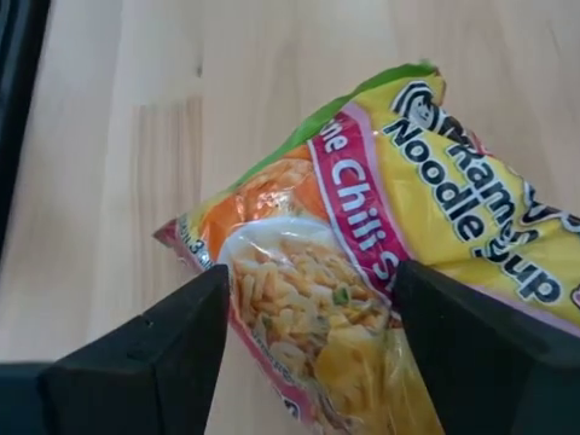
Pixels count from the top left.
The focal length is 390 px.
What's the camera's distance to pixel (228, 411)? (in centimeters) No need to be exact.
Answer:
13 centimeters
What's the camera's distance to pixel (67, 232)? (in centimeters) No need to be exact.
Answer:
17 centimeters
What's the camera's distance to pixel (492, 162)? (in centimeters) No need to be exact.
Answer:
10 centimeters
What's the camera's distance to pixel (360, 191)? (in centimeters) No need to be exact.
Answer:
10 centimeters
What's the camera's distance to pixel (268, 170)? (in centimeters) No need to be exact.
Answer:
11 centimeters
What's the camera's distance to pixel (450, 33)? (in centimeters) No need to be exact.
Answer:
17 centimeters
